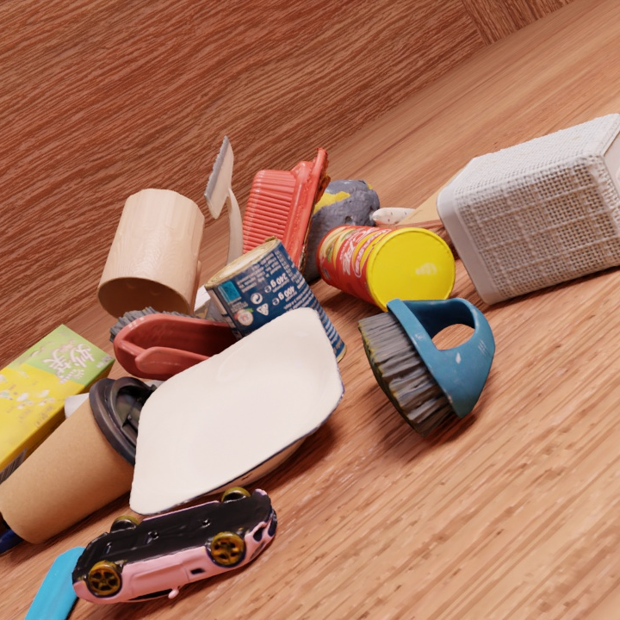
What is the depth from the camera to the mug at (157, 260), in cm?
74.1
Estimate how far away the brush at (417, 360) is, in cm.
47.2
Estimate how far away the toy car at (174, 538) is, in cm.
44.7
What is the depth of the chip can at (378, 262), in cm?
71.1
